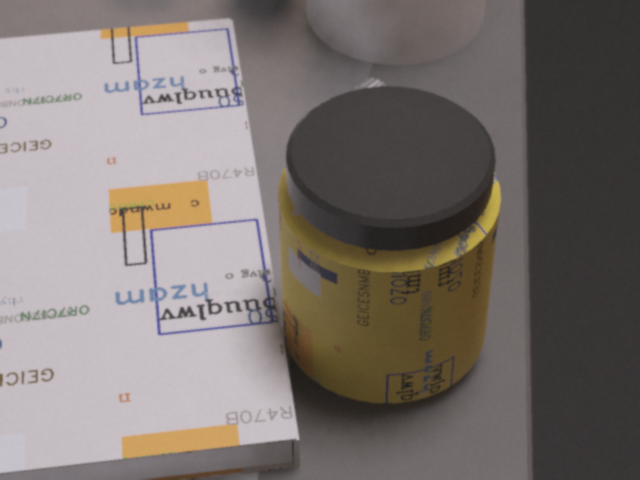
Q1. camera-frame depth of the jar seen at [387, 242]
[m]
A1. Approx. 0.477 m

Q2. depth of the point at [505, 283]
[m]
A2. Approx. 0.584 m

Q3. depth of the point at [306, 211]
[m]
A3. Approx. 0.487 m

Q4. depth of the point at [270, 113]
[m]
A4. Approx. 0.659 m

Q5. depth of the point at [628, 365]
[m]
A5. Approx. 1.464 m

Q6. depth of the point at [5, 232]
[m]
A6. Approx. 0.581 m

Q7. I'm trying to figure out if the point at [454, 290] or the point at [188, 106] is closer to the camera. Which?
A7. The point at [454, 290]

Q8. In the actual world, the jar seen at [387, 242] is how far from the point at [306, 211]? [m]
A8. Approx. 0.031 m

